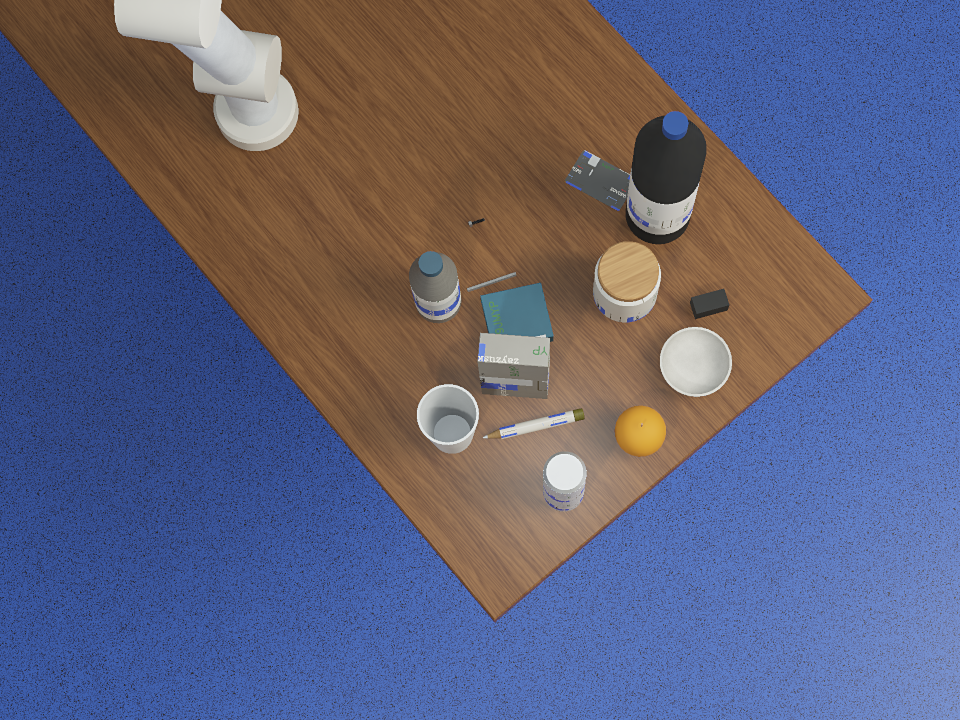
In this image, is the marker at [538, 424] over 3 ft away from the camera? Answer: Yes
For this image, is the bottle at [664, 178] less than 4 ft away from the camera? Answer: No
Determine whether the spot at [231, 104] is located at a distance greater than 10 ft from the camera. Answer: No
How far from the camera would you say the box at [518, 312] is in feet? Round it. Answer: 7 ft
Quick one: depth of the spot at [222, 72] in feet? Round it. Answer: 7 ft
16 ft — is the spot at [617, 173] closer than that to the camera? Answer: Yes
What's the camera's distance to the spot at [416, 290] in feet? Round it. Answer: 7 ft
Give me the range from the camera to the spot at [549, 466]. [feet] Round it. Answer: 7 ft
